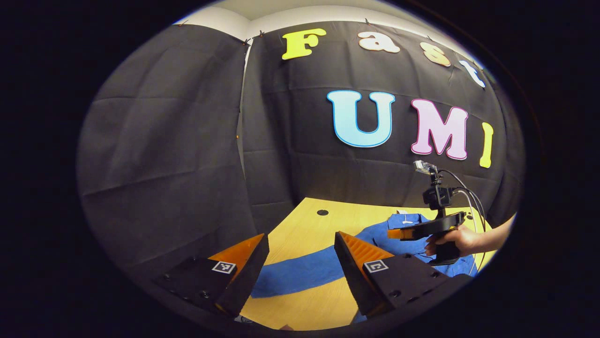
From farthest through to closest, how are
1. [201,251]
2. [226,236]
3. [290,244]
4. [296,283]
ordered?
[226,236] > [201,251] > [290,244] > [296,283]

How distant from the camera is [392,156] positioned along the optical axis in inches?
23.36

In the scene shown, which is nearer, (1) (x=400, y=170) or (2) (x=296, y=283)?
(2) (x=296, y=283)

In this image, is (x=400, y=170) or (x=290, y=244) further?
(x=400, y=170)

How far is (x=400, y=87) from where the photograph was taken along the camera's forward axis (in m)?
0.450

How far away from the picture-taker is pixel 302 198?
0.896 metres

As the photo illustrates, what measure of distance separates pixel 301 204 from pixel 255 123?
0.558 meters

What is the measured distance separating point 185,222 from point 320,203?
688mm

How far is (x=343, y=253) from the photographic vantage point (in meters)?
0.107

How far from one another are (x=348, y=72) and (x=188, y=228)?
1.130 meters

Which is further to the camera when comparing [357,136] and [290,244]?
[357,136]

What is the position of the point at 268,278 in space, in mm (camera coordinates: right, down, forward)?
(-83, 307, 294)

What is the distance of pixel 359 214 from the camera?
610 mm

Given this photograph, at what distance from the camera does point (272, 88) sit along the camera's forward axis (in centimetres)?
70.8

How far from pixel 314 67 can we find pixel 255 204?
95.3 centimetres

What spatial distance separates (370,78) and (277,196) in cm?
89.8

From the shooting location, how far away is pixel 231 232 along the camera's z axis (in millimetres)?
741

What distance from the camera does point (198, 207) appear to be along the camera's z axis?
0.592 meters

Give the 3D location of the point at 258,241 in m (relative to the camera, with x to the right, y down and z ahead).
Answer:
(-0.040, 0.073, 0.126)

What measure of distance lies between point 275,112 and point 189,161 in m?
0.535

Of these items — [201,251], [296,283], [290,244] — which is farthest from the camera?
[201,251]

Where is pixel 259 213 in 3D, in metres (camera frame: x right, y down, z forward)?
(-0.266, 0.294, 0.916)

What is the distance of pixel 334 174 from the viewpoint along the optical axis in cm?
75.0
